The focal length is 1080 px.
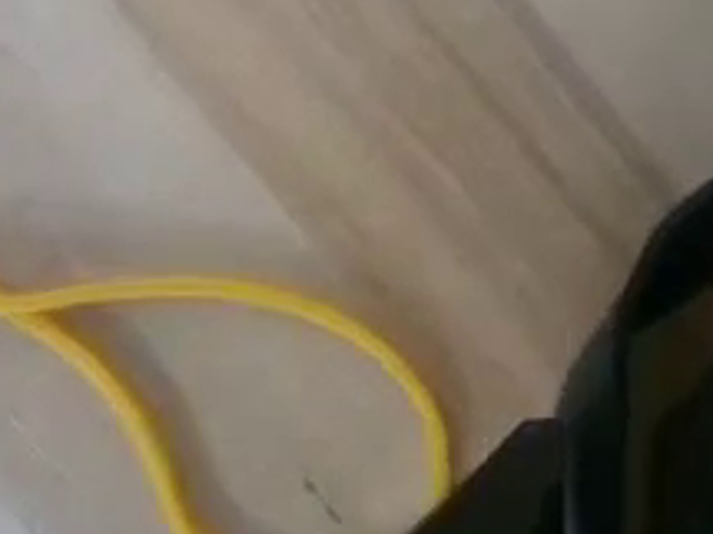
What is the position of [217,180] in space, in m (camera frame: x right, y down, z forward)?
(-0.014, -0.009, 0.119)

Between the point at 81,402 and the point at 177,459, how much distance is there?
1.2 centimetres

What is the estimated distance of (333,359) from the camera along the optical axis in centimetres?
12.0

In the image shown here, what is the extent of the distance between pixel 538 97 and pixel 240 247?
3.6 cm

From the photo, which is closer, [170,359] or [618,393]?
[618,393]

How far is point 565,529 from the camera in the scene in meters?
0.090

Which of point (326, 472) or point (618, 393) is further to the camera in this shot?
point (326, 472)

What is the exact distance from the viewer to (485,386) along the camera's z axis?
11.8 centimetres

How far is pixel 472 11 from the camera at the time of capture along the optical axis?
114 millimetres

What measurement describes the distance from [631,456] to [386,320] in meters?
0.034

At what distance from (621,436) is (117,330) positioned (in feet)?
0.185

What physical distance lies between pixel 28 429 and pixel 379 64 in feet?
0.180

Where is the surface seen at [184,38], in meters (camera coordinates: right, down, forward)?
(-0.017, -0.024, 0.118)

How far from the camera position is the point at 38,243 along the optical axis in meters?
0.122

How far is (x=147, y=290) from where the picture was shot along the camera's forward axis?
12.0 cm

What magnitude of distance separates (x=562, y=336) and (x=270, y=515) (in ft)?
0.125

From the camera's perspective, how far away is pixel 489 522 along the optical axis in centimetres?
8.0

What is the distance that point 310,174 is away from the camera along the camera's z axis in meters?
0.118

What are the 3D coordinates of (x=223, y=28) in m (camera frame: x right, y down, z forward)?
(-0.013, -0.025, 0.117)

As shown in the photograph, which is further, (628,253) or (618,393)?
(628,253)

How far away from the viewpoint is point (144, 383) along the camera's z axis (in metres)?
0.122
